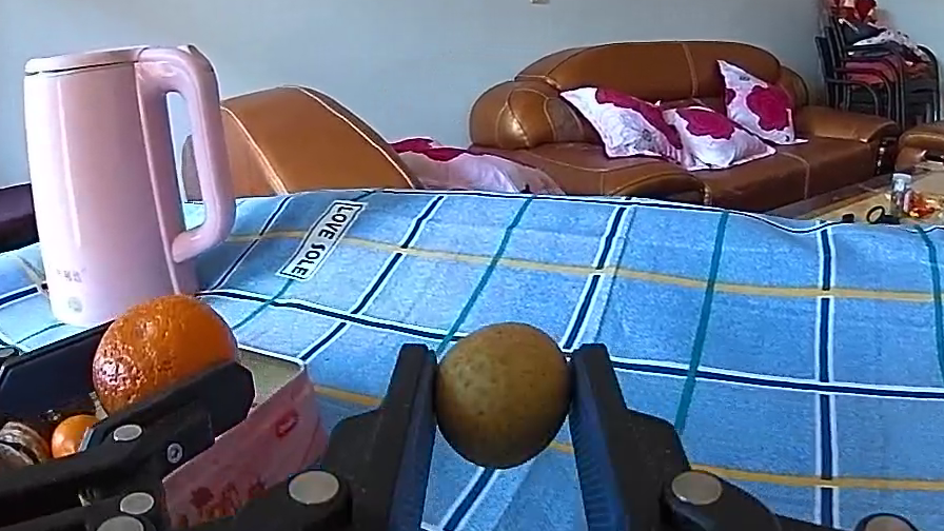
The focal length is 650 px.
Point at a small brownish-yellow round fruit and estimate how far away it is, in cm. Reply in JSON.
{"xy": [503, 395], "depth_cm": 10.8}
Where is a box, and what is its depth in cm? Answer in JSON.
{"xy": [269, 419], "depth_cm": 26.3}
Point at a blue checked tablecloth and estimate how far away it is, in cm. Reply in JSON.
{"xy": [806, 367], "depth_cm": 33.4}
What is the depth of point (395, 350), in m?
0.399
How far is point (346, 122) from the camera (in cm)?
135.8
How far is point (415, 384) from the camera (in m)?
0.105
